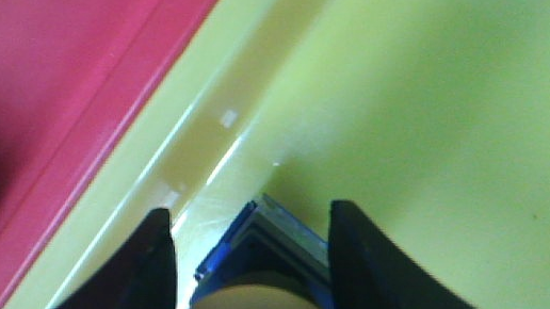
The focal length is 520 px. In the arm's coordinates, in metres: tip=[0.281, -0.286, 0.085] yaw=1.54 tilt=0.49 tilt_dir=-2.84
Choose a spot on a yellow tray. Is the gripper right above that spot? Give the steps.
Yellow tray: pixel (391, 61)
Spot straight below the gripper: (278, 228)
Offset right in the picture ≈ 0.035 m
Offset up in the picture ≈ 0.050 m
Picture right, in the arm's axes = (cos(yaw), sin(yaw)) = (cos(1.54), sin(1.54)) = (0.031, 1.000)
Picture up, in the arm's axes = (-sin(yaw), cos(yaw)) = (-1.000, 0.031)
Move = offset right × picture right + offset up × picture up = 0.035 × (0.031, 1.000) + 0.050 × (-1.000, 0.031) = (-0.049, 0.037) m
Goal = tip + move = (0.281, -0.286) + (-0.049, 0.037) = (0.232, -0.249) m
Distance to move = √((-0.049)² + 0.037²) = 0.061 m
Lined up (within 0.02 m)? 0.061 ≥ 0.02, so no
